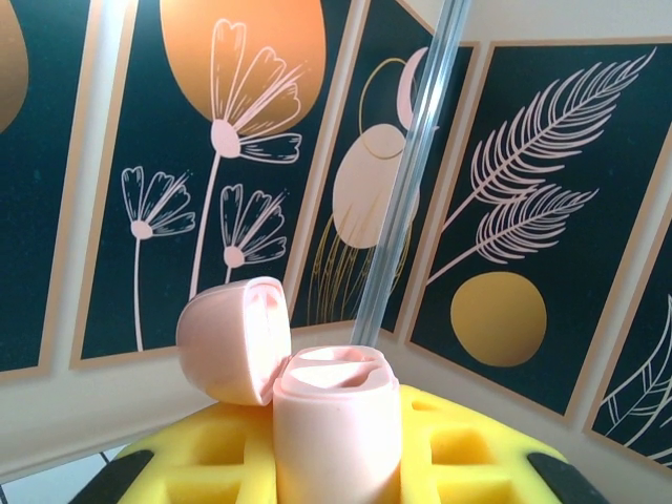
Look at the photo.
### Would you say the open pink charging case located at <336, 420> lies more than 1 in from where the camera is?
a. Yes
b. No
a. Yes

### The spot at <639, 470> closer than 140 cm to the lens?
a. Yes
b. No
a. Yes

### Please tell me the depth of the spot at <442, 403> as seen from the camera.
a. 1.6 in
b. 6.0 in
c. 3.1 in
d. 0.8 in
c. 3.1 in

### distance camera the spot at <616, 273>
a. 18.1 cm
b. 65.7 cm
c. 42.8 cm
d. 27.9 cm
b. 65.7 cm

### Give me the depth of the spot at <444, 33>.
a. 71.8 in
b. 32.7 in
b. 32.7 in

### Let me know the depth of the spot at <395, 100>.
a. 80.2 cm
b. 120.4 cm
a. 80.2 cm

